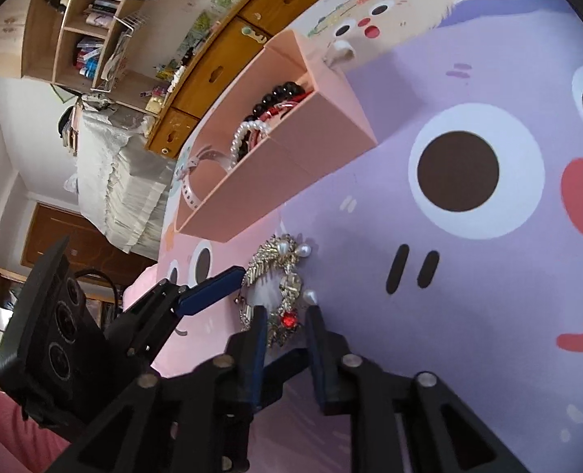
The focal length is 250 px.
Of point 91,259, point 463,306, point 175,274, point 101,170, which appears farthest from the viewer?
point 91,259

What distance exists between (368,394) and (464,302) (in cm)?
5.1

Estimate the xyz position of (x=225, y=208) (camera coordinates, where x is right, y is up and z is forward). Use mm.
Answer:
(-47, 21, 174)

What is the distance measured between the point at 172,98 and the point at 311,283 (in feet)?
3.375

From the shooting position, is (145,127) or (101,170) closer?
(145,127)

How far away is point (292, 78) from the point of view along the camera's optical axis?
0.665 feet

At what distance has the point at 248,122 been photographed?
0.177m

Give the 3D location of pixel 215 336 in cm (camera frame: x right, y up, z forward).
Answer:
(-6.8, -8.9, 20.3)

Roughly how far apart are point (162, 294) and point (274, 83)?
213 mm

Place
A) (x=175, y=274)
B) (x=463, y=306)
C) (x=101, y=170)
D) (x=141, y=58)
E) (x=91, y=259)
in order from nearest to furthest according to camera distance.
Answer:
(x=463, y=306)
(x=175, y=274)
(x=141, y=58)
(x=101, y=170)
(x=91, y=259)

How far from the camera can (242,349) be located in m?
0.087

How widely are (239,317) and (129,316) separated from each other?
90 millimetres

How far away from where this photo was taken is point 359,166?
13.2cm

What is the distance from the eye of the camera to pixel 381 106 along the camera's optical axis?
128 millimetres

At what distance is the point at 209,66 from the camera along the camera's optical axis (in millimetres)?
707

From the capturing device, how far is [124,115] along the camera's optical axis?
3.499 feet

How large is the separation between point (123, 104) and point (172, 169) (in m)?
0.517

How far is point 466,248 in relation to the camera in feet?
0.263

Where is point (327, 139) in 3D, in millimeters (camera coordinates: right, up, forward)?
(19, 50, 121)

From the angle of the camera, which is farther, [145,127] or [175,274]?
[145,127]

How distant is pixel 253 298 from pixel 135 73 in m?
1.670

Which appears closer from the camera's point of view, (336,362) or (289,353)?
(336,362)

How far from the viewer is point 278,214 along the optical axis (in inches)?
6.91
